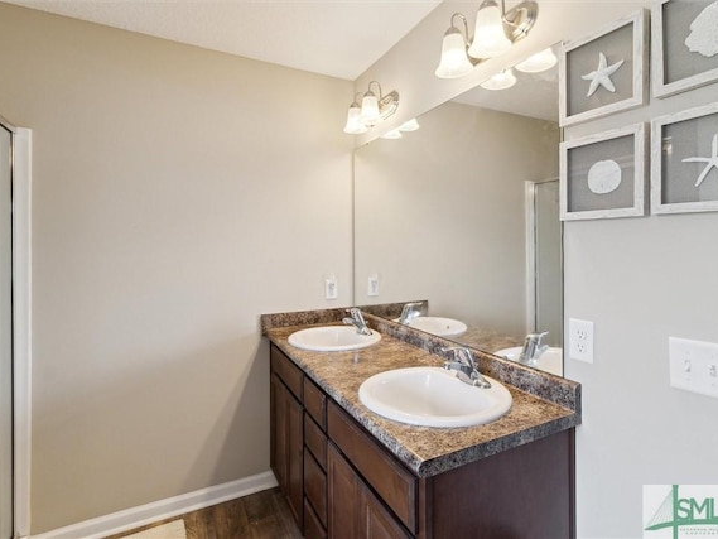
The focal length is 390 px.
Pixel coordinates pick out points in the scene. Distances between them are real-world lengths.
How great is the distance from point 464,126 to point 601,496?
139cm

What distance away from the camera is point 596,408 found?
110 centimetres

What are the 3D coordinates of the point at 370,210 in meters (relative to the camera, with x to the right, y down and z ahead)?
(0.07, -0.36, 2.38)

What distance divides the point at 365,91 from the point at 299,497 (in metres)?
2.23

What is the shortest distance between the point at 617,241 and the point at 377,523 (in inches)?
40.2

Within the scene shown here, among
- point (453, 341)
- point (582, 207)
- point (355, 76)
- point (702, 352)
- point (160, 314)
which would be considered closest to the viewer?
point (702, 352)

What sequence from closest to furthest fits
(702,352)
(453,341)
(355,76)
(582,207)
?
1. (702,352)
2. (582,207)
3. (453,341)
4. (355,76)

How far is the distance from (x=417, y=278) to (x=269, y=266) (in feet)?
2.84

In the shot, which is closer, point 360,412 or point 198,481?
point 360,412

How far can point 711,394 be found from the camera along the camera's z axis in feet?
2.81

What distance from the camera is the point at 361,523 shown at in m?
1.17

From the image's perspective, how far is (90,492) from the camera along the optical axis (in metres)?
1.94

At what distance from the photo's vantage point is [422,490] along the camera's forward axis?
919mm

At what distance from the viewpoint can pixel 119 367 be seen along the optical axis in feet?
6.52

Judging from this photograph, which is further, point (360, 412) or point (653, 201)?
point (360, 412)

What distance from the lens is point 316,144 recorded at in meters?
2.39

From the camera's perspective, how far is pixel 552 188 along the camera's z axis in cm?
125

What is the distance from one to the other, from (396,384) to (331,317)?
1076mm

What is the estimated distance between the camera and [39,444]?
1854 mm

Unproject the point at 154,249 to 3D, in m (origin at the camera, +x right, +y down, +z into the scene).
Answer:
(-1.05, -0.10, 2.03)

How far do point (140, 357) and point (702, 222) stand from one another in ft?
7.53

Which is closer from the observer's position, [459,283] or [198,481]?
[459,283]

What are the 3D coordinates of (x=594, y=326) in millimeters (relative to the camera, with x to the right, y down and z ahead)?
(684, 164, 1109)
